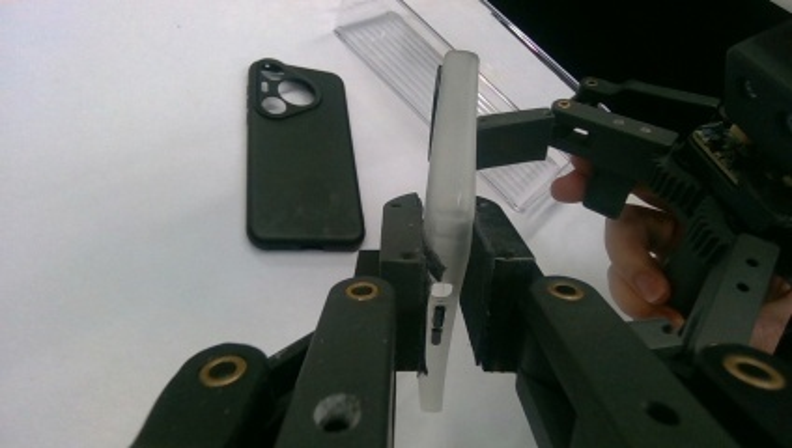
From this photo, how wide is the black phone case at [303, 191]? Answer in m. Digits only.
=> 0.073
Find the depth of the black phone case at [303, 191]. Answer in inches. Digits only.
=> 10.8
